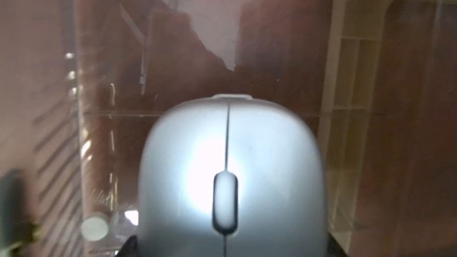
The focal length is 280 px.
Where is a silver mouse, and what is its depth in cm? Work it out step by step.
Position in the image: (234, 219)
Endpoints: (139, 221), (326, 221)
Apparent size = 326 - 139 = 187 px
Physical size ≈ 5.4 cm
Depth = focal length * physical size / apparent size = 280 * 5.4 / 187 = 8.1 cm
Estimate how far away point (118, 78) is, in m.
0.109
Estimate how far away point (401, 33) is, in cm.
13.9
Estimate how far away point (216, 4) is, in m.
0.112
